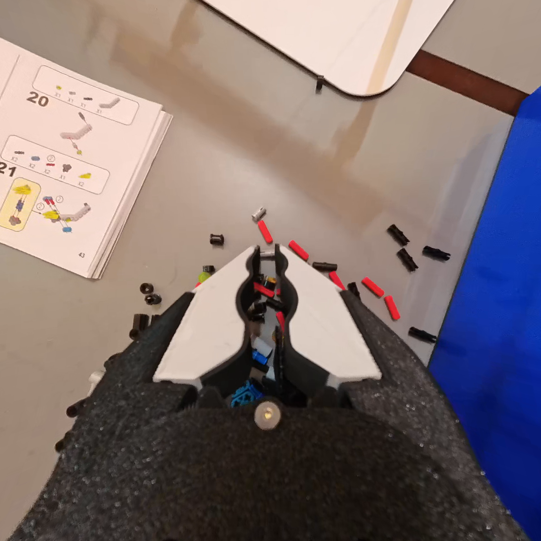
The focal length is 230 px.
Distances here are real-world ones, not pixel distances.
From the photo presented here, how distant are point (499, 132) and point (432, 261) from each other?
0.106 m

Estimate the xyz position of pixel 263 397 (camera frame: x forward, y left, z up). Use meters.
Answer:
(0.142, 0.005, -0.079)

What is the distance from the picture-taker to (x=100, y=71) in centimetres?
16.5

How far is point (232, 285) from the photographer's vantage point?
9.8cm

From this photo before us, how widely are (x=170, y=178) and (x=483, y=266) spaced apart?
20.8 cm

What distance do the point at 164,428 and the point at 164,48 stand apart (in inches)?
9.25

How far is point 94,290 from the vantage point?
6.05 inches

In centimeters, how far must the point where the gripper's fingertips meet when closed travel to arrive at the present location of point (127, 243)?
9.8

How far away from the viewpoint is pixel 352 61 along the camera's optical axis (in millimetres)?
161

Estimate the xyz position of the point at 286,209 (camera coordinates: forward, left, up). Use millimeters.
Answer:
(158, -11, 42)

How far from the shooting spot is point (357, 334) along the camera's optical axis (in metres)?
0.076

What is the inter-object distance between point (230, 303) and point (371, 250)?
0.111 metres

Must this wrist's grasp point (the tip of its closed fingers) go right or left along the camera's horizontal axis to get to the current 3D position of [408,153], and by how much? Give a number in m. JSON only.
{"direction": "right", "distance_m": 0.098}

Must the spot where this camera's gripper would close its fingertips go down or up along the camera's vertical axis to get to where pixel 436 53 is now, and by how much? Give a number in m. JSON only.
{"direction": "up", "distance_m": 0.143}

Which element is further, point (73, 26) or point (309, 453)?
point (73, 26)

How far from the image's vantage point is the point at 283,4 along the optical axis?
0.164 m

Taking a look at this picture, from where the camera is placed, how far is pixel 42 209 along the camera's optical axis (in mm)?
154

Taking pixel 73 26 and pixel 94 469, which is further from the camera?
pixel 73 26

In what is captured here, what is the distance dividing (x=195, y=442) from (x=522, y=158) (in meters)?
0.219

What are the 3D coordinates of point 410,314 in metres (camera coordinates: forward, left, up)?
(0.152, -0.094, -0.029)

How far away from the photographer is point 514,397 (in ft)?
0.300

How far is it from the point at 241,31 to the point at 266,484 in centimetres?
25.0

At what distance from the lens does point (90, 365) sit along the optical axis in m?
0.150

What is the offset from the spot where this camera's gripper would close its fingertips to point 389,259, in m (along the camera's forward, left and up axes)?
(0.003, -0.082, -0.008)
